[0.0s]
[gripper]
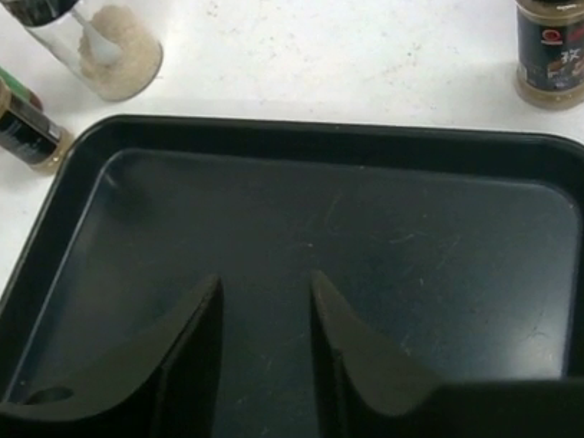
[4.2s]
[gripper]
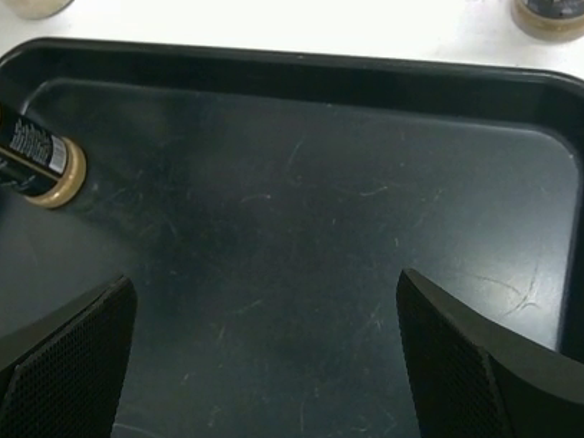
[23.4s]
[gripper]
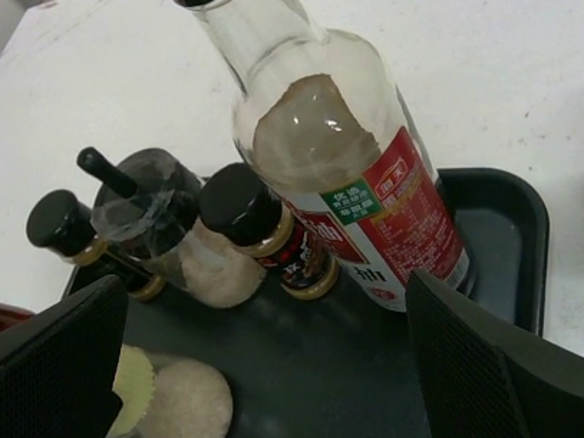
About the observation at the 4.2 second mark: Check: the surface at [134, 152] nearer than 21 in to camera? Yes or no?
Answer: yes
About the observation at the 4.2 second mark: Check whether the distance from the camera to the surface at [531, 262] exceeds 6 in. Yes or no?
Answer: yes
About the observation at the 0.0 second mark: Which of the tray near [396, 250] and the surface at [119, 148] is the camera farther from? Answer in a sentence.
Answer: Of the tray near [396, 250] and the surface at [119, 148], the one farther from the camera is the surface at [119, 148].
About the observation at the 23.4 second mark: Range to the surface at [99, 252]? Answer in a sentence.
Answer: The depth of the surface at [99, 252] is 14.7 in.
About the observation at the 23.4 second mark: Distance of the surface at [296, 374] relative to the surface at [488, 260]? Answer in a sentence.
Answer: The surface at [488, 260] and the surface at [296, 374] sit about 5.2 in from each other.
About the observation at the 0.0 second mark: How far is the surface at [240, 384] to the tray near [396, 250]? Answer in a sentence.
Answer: Measured in 3D, the distance from the surface at [240, 384] to the tray near [396, 250] is 4.3 in.
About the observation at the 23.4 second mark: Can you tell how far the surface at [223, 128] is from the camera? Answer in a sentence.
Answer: The photo places the surface at [223, 128] at a depth of 19.1 in.
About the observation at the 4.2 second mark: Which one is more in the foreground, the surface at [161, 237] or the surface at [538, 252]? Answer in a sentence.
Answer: For the surface at [161, 237] versus the surface at [538, 252], closer to the camera is the surface at [538, 252].
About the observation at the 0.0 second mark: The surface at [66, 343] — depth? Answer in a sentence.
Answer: Along the camera's viewing axis, the surface at [66, 343] is 14.0 in out.
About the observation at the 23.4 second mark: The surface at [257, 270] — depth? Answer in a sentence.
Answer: The camera is separated from the surface at [257, 270] by 14.8 in.
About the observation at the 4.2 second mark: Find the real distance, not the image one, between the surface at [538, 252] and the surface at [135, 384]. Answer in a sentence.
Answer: Going straight from the surface at [538, 252] to the surface at [135, 384] covers 7.5 in.
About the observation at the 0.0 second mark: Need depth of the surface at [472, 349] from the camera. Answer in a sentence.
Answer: Seen from the camera, the surface at [472, 349] lies at a depth of 10.6 in.
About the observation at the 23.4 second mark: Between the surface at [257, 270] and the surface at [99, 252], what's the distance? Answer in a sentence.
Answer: Between the surface at [257, 270] and the surface at [99, 252], the distance is 4.2 in.
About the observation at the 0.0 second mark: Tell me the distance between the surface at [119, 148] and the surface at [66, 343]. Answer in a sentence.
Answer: The vector from the surface at [119, 148] to the surface at [66, 343] has a length of 5.5 in.
